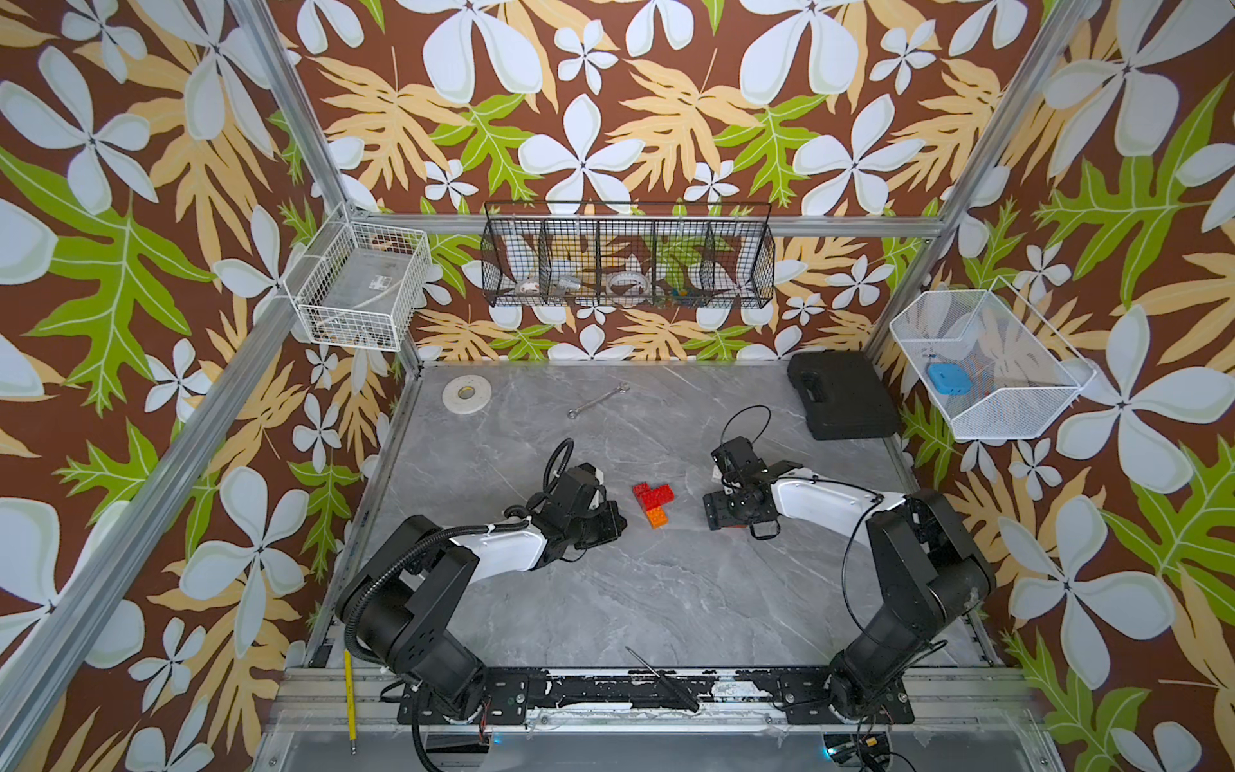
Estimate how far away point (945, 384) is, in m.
0.83
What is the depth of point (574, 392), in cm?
118.9
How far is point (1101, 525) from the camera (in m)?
0.64
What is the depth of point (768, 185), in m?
0.90
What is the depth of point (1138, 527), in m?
0.59
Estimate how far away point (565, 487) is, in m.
0.72
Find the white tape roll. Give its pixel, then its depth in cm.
(465, 394), 115.7 cm
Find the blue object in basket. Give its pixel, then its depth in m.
(949, 379), 0.835 m
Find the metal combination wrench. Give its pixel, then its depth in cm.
(620, 386), 119.4 cm
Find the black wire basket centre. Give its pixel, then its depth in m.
(600, 254), 0.985 m
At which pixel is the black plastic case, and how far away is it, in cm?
(844, 394), 109.6 cm
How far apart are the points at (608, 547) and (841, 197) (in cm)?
82.3
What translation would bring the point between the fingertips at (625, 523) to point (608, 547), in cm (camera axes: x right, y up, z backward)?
-3.3, -4.9, -0.9
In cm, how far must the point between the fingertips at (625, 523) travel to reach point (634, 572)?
9.2
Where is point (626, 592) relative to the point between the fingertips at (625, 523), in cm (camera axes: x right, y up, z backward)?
0.1, -11.7, 4.5
